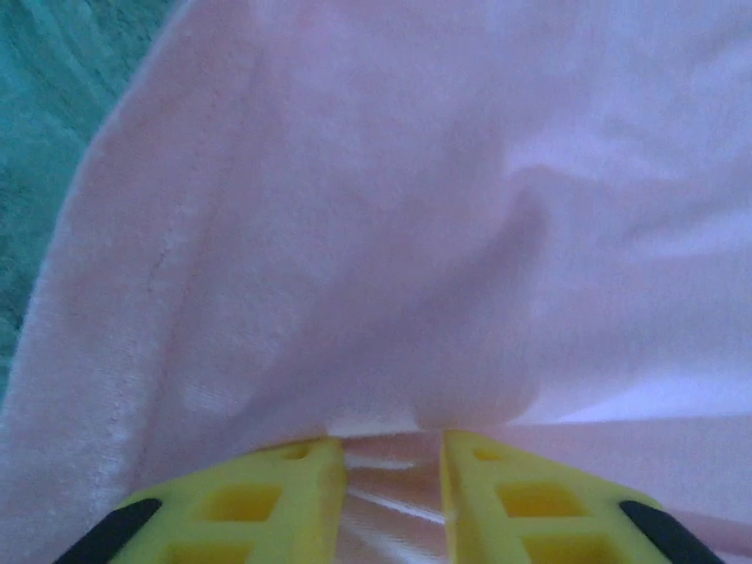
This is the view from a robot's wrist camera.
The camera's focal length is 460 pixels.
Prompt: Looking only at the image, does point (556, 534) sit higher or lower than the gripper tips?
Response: lower

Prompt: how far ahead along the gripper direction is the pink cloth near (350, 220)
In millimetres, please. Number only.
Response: 23

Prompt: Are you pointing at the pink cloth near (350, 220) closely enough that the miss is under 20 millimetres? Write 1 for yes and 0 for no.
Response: 0

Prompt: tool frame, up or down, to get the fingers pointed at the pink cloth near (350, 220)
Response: up

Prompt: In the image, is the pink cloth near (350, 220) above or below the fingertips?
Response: above

